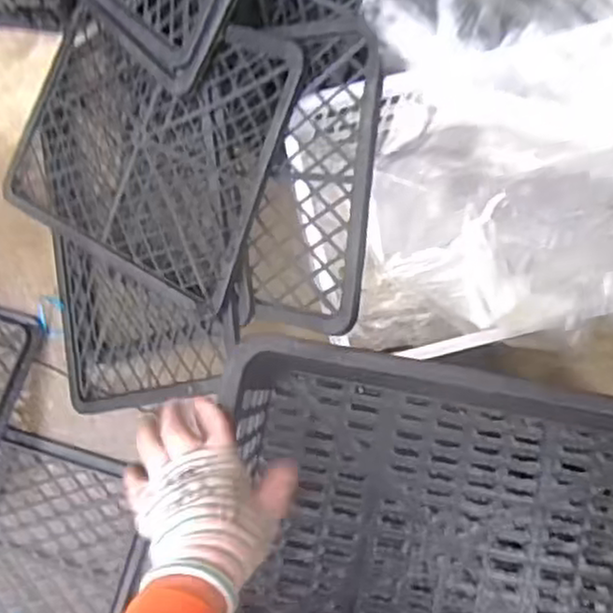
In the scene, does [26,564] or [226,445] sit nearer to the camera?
[226,445]

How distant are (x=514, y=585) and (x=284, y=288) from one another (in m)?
0.426

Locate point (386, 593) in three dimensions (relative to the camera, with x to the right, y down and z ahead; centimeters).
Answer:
(8.7, 31.4, 81.0)

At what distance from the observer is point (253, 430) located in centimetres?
83.1

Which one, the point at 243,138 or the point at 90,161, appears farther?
the point at 90,161

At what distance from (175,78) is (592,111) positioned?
553 millimetres

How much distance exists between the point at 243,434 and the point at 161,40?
53.7 centimetres

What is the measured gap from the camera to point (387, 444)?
0.831 meters

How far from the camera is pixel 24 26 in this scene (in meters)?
1.169

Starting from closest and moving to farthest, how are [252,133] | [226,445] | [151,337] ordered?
1. [226,445]
2. [252,133]
3. [151,337]

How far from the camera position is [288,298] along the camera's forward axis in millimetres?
909

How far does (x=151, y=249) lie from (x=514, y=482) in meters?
0.555

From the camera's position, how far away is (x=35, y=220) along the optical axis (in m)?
1.159

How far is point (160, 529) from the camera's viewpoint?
0.497 meters

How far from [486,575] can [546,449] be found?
153 mm

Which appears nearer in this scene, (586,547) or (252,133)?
(586,547)

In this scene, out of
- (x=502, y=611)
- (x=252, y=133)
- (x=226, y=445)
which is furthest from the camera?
(x=252, y=133)

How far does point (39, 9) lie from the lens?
1.134 m

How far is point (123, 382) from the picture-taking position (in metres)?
1.063

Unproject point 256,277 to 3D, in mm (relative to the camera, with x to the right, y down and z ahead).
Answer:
(-64, -36, 942)

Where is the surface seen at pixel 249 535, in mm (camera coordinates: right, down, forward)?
(-38, 152, 488)

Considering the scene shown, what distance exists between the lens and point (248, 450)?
82.6 cm

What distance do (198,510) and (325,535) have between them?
0.364 m
